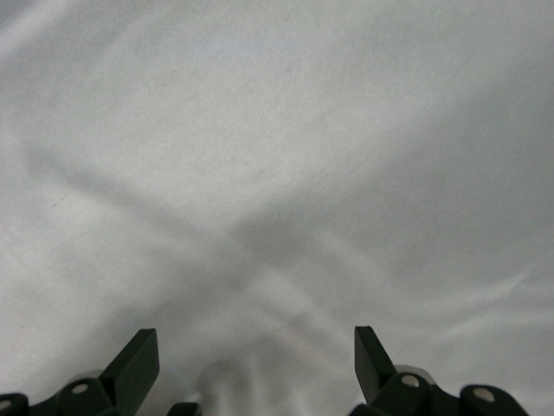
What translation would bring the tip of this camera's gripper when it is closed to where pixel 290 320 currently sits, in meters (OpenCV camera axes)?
(0.018, 0.010, 0.048)

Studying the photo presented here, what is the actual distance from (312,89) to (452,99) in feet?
0.269

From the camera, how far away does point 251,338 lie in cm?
21.4

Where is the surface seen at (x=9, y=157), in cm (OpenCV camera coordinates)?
(-15.8, -3.1, 19.5)

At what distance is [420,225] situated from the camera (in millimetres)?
204

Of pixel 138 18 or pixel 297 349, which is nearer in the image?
pixel 138 18

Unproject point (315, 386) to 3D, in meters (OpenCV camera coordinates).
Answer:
(0.024, 0.117, 0.219)

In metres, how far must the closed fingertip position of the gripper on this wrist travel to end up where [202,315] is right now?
0.060

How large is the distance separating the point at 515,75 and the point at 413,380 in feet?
0.603

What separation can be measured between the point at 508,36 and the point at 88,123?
245 mm

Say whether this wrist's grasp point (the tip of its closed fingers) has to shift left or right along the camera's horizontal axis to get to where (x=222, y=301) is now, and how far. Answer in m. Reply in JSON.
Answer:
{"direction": "left", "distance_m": 0.024}

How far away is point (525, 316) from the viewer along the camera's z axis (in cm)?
21.3

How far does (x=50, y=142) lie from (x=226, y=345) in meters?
0.162

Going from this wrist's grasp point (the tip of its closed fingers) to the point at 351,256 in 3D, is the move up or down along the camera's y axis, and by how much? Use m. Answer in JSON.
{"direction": "up", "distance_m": 0.031}

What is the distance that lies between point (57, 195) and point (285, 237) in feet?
0.454

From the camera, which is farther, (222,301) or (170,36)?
(222,301)

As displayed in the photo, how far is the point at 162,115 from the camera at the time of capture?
193 millimetres

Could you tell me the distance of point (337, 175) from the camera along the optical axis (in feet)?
0.654

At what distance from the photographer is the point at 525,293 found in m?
0.211

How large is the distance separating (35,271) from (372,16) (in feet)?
0.822

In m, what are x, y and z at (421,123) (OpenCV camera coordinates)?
(0.083, -0.050, 0.195)

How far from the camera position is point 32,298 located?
20.7 centimetres

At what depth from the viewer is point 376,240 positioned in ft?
0.673

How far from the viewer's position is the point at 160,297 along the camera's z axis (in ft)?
0.684
